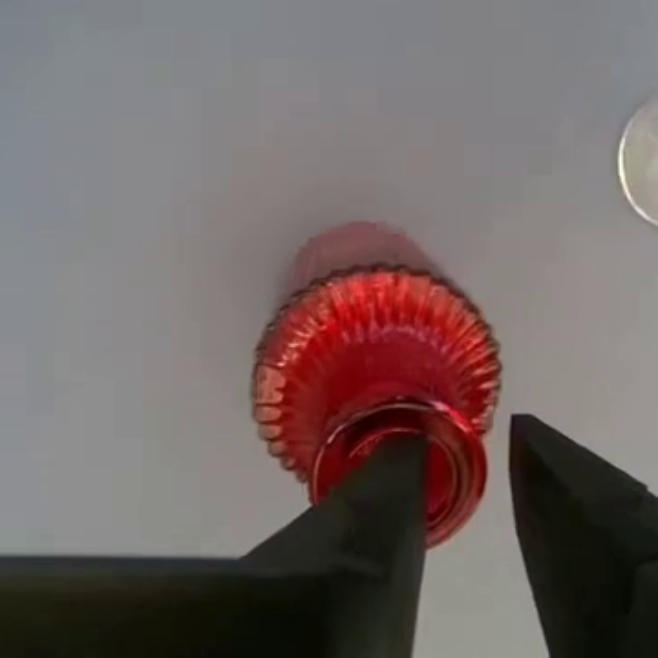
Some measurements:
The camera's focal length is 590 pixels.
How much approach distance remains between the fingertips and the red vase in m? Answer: 0.034
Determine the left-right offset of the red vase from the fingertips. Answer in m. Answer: 0.018 to the left
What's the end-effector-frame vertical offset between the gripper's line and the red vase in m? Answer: 0.004 up
